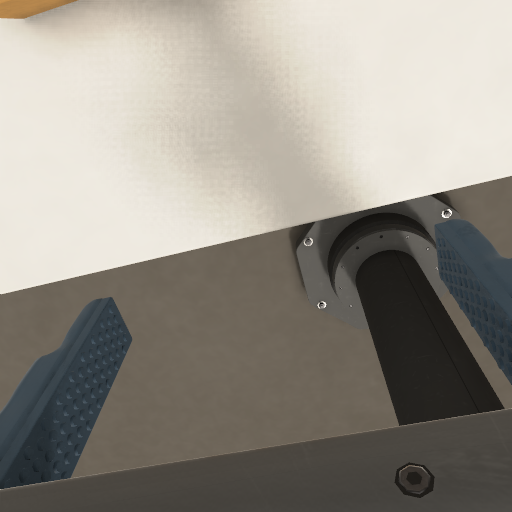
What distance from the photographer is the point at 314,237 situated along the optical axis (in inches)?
48.49

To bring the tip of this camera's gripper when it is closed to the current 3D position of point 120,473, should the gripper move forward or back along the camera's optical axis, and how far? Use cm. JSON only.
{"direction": "back", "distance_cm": 8.4}

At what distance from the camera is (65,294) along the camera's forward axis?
4.611ft

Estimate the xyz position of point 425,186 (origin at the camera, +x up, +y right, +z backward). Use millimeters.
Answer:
(72, 175, -459)

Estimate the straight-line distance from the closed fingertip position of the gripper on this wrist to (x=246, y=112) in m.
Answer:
0.316

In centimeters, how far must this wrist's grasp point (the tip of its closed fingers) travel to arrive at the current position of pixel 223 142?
31.9

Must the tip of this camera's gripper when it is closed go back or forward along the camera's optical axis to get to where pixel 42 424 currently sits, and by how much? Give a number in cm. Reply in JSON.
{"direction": "back", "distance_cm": 4.5}

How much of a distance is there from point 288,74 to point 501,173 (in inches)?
9.31

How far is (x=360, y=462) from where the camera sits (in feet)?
0.198

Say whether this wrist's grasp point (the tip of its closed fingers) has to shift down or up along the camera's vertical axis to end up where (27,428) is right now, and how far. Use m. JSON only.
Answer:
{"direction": "down", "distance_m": 0.031}

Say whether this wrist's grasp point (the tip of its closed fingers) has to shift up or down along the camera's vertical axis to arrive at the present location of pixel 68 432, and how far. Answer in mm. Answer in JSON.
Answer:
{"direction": "down", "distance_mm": 37}

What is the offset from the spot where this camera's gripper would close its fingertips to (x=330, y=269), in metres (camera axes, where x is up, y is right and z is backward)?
(-0.026, 0.198, -1.061)

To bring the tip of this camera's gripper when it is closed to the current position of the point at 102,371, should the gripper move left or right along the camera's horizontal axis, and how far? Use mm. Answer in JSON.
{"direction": "left", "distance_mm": 53}

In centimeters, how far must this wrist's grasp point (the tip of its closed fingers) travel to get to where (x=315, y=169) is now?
32.2

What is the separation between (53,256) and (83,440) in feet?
1.427

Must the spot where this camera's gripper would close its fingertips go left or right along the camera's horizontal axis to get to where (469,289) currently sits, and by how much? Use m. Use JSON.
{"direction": "right", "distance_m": 0.052}

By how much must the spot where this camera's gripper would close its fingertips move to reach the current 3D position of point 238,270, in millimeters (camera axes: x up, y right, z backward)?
(-33, -58, -1188)

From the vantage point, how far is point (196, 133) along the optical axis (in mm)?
443

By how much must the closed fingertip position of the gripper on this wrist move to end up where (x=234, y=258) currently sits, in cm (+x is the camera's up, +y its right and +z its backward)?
(0.3, -6.9, -116.9)

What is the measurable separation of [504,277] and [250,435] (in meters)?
1.701
